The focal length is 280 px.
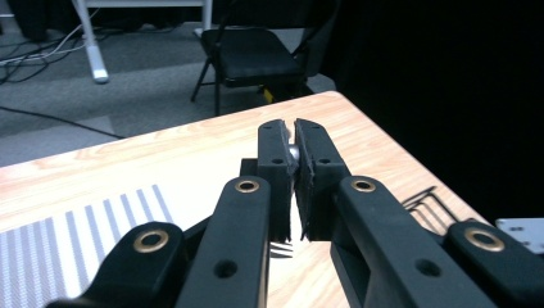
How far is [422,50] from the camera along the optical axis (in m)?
1.176

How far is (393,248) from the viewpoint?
0.055m

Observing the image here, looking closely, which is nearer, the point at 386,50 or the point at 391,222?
the point at 391,222

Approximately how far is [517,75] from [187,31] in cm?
210.0

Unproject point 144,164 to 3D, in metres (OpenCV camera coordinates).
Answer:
(-0.210, 0.017, 0.455)

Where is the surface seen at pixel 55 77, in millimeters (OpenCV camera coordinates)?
(-1207, -428, 1541)

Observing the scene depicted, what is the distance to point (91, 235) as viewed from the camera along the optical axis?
36.2 centimetres

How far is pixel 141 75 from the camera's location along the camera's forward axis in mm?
1710

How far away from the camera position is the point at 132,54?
6.033ft

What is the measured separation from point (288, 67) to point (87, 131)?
1.004m

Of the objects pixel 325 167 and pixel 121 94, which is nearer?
pixel 325 167

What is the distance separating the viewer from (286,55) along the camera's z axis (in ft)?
4.321

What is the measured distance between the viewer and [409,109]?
1.292 metres

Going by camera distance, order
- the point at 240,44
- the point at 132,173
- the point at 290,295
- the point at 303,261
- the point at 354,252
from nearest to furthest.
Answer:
the point at 354,252, the point at 290,295, the point at 303,261, the point at 132,173, the point at 240,44

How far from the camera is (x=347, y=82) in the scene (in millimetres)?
1610

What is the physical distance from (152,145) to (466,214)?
1.967 feet

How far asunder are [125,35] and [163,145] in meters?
1.917
